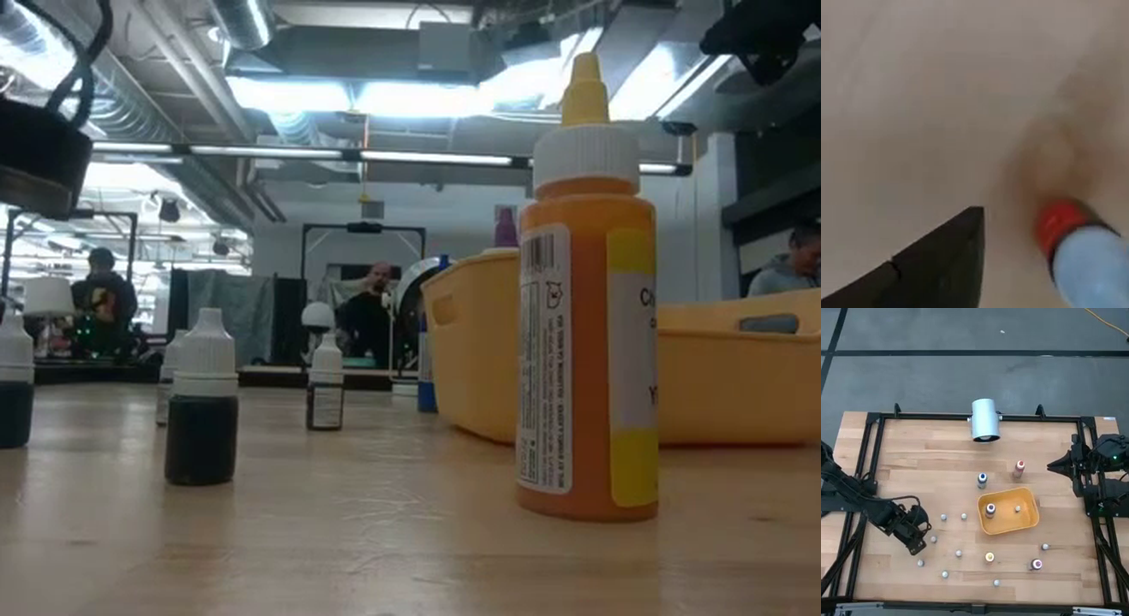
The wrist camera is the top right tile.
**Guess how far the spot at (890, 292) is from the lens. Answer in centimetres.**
6.5 centimetres

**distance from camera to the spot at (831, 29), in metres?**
0.109 metres

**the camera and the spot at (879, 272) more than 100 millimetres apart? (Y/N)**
N

